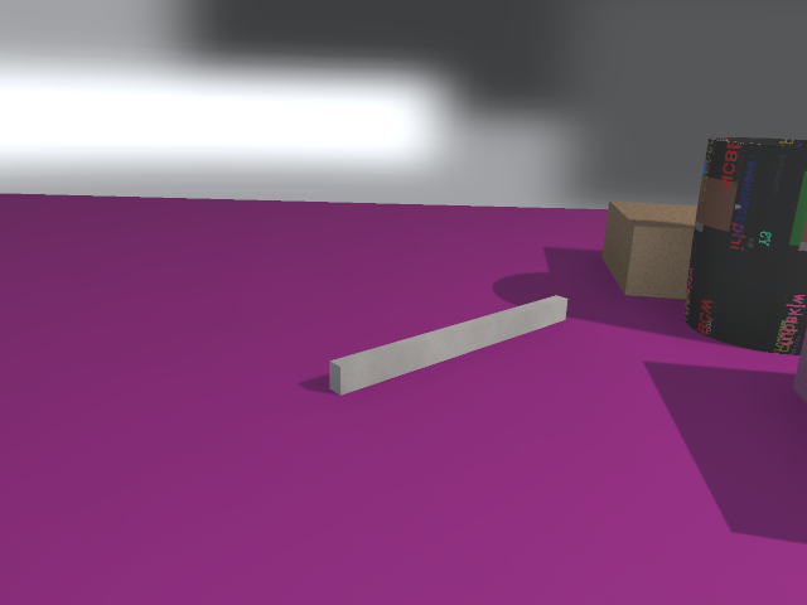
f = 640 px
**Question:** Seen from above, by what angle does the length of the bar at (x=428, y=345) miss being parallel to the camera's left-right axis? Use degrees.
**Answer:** 41

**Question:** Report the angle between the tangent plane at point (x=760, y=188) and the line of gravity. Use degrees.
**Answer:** 0

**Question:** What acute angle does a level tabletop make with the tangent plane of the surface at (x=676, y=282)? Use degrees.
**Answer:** 90

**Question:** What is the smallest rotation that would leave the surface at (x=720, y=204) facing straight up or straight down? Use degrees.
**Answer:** 89

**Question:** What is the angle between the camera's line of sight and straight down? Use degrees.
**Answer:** 72

